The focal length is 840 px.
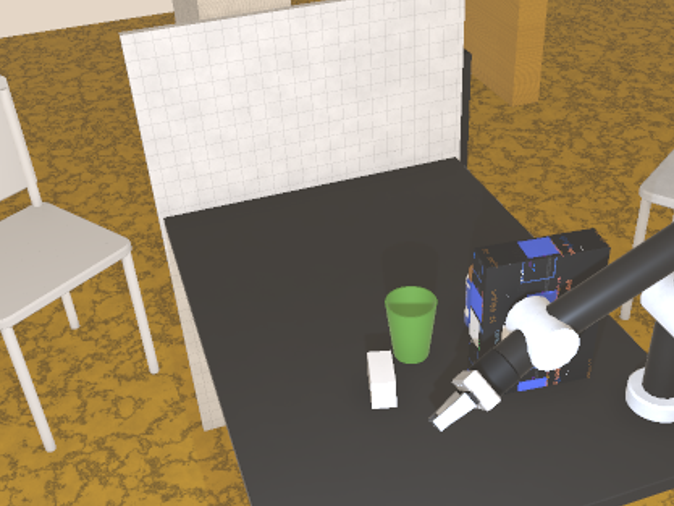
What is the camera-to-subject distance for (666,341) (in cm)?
125.4

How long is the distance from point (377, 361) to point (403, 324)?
76 mm

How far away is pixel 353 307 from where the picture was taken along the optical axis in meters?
1.608

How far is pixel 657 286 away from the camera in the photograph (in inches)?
48.97

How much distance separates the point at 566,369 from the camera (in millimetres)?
1388

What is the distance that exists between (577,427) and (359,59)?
3.142ft

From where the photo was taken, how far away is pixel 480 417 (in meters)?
1.348

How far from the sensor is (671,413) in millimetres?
1299

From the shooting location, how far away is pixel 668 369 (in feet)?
4.192

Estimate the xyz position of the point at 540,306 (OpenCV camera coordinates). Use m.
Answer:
(0.302, 0.079, 1.232)

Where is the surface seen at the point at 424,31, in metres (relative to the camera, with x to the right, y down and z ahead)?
(0.196, -0.492, 1.888)

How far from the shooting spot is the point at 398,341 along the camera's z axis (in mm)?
1442

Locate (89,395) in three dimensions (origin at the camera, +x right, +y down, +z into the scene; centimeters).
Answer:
(-72.4, 41.9, 245.8)

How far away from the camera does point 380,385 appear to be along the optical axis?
1350 mm
